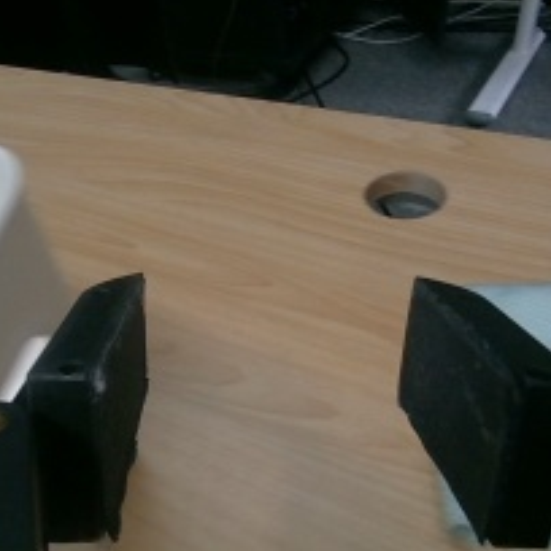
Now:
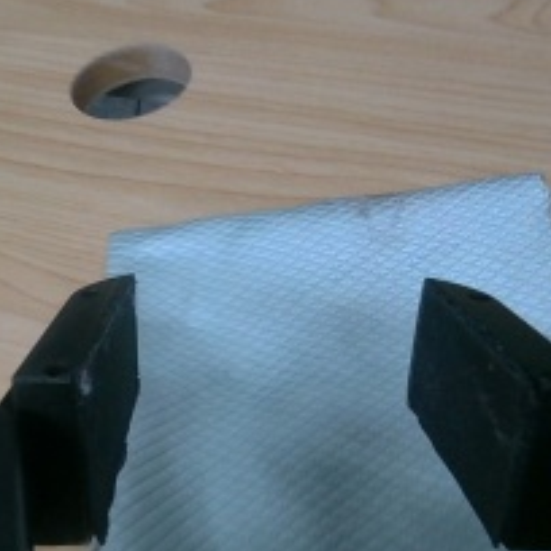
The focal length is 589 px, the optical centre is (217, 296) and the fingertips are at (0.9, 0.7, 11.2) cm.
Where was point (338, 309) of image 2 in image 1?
out of view
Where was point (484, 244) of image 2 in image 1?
out of view
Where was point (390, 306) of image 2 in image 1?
out of view
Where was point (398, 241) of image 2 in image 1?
out of view
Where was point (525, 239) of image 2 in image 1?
out of view
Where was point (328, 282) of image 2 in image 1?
out of view
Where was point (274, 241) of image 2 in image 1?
[527, 301]
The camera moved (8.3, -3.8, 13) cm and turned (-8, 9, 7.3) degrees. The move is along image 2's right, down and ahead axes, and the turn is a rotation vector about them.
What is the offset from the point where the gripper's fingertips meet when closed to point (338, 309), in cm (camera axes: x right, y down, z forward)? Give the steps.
In image 1: out of view, so can't triangulate
Depth ≈ 15.3 cm
Right of the camera = (x - centre x) · depth / focal length = (338 - 217) · 15.3 / 589 = 3.1 cm
Down from the camera = (y - centre y) · depth / focal length = (309 - 296) · 15.3 / 589 = 0.3 cm
From the fingertips = (right, down, depth) - fingertips = (3.1, 0.3, 15.3) - (0.9, 0.7, 11.2) = (2.2, -0.4, 4.1) cm
Would closing now pinch that exact spot? no
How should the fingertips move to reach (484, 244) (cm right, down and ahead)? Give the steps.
In image 1: out of view, so can't triangulate
Depth ≈ 15.5 cm
Right of the camera = (x - centre x) · depth / focal length = (484 - 217) · 15.5 / 589 = 7.0 cm
Down from the camera = (y - centre y) · depth / focal length = (244 - 296) · 15.5 / 589 = -1.4 cm
From the fingertips = (right, down, depth) - fingertips = (7.0, -1.4, 15.5) - (0.9, 0.7, 11.2) = (6.1, -2.1, 4.3) cm
Would closing now pinch that exact spot? no
